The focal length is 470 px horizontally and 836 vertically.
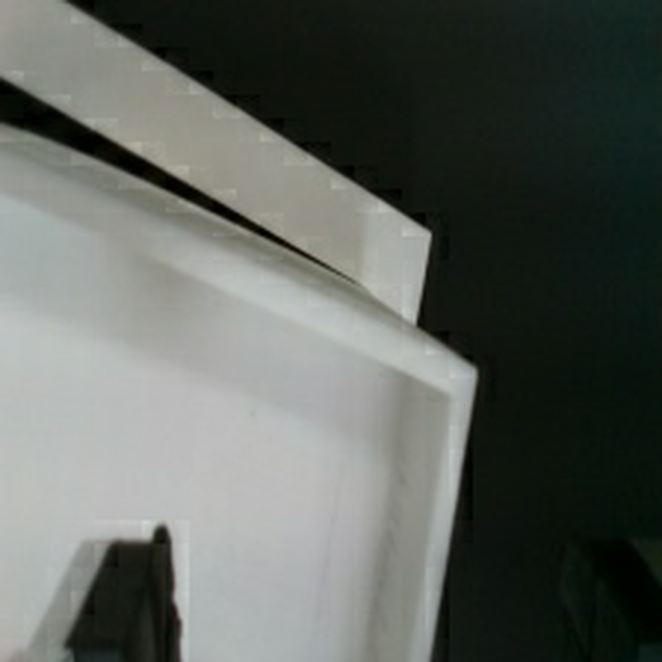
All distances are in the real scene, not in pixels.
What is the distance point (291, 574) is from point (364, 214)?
0.088 m

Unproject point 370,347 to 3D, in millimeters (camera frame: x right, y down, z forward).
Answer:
(7, 2, 93)

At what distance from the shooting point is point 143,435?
0.111m

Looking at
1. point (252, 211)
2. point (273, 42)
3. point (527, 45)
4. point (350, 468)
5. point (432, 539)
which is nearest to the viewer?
point (432, 539)

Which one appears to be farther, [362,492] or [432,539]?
[362,492]

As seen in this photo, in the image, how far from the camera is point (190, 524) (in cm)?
11.4

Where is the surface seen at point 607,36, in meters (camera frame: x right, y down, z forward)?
(0.131, -0.078, 0.225)

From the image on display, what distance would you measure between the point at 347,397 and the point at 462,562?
0.459ft

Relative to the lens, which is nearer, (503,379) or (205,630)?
(205,630)

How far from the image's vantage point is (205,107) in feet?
0.540

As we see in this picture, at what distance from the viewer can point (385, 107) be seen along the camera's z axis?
0.677 feet

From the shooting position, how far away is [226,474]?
0.374ft

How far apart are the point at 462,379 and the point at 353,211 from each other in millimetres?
92

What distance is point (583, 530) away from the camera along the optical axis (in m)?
0.242

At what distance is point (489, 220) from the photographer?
22.0 cm

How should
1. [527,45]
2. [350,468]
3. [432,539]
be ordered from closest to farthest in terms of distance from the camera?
1. [432,539]
2. [350,468]
3. [527,45]

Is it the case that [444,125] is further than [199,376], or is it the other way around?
[444,125]

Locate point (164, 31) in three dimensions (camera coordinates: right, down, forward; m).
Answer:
(-0.068, -0.066, 0.187)

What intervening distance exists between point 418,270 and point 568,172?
0.094 metres

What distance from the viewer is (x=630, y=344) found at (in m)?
0.240

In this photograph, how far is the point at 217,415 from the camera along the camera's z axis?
0.113 meters

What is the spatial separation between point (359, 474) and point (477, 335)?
123 millimetres

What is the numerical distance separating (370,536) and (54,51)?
0.136 m
